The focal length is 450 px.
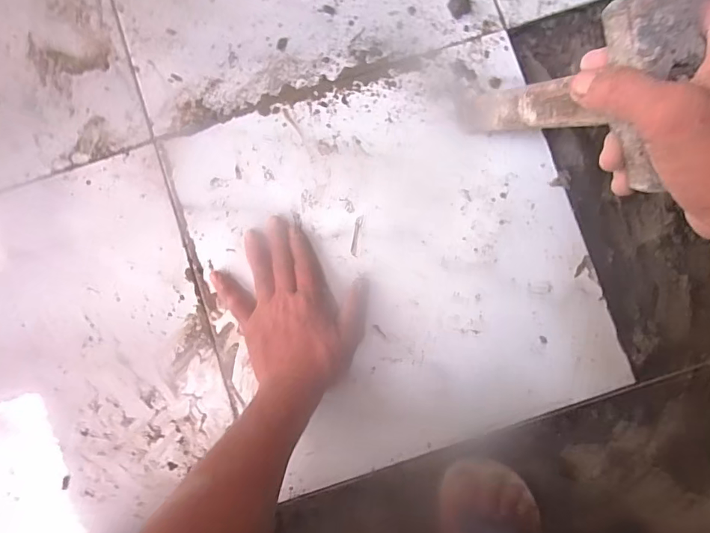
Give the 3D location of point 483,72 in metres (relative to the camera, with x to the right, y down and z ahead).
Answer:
(0.141, -0.212, 0.490)

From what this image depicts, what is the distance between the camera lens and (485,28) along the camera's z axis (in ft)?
1.629

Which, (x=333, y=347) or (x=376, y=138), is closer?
(x=333, y=347)

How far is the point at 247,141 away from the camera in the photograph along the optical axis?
494 mm

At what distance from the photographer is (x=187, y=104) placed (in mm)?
501

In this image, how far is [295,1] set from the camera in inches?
19.91

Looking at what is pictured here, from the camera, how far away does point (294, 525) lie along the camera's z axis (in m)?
0.491

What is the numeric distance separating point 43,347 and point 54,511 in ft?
0.555

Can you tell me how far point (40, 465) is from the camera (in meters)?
0.484

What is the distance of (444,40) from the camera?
49.6 centimetres

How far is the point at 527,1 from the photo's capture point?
49.7 centimetres

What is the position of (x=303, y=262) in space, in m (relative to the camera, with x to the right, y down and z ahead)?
(-0.052, -0.004, 0.462)

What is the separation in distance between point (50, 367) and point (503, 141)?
53.3 centimetres

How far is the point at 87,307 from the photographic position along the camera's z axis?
48.7cm

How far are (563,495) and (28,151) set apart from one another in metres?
0.693

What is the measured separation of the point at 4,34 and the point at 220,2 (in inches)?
9.71

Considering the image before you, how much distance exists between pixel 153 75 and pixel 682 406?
687 mm

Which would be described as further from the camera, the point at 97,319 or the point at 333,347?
the point at 97,319

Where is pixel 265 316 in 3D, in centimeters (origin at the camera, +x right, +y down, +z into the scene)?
(-8.7, 4.9, 44.9)

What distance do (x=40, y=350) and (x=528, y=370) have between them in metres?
0.512
